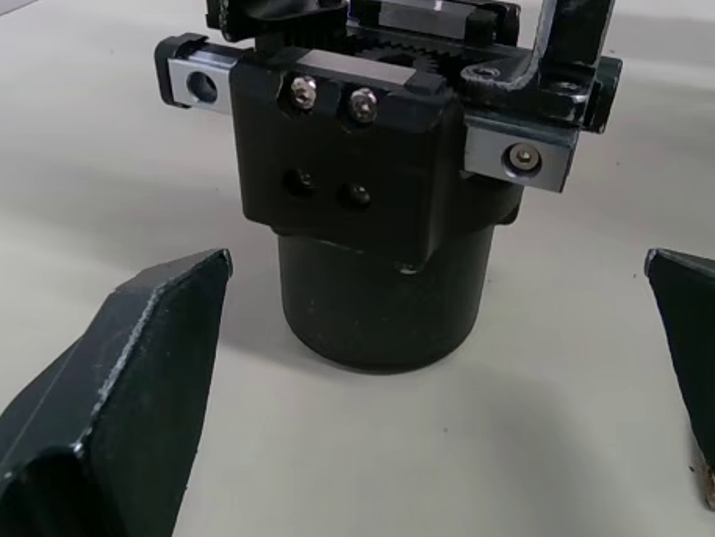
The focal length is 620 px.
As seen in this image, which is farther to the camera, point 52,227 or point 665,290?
point 52,227

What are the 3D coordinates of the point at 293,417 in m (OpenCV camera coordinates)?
(-0.013, 0.030, 0.128)

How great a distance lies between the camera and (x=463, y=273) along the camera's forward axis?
0.125 metres

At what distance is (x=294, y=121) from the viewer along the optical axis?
0.093m

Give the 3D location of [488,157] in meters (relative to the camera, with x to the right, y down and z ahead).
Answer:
(0.021, -0.017, 0.095)

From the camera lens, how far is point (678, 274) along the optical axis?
90 mm

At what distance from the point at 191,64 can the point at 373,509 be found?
0.085 m

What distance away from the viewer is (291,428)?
126mm

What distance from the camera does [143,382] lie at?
0.226ft

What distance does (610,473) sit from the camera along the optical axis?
0.117 m

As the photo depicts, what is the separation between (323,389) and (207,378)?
0.044 metres

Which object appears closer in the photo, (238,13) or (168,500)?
(168,500)

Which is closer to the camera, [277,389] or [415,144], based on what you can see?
[415,144]

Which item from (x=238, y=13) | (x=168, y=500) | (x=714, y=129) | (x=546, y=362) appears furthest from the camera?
(x=714, y=129)

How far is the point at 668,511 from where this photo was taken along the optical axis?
0.111 m

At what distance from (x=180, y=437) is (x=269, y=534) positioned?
39 mm

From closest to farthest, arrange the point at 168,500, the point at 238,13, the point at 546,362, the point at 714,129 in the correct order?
the point at 168,500
the point at 238,13
the point at 546,362
the point at 714,129

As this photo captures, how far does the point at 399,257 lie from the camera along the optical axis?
0.101m

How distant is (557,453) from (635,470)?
0.015 meters

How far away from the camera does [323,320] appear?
0.428 ft

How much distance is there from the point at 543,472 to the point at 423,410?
0.026 metres

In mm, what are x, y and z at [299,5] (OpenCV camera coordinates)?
(-11, -51, 116)

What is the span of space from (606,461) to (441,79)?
0.080 m
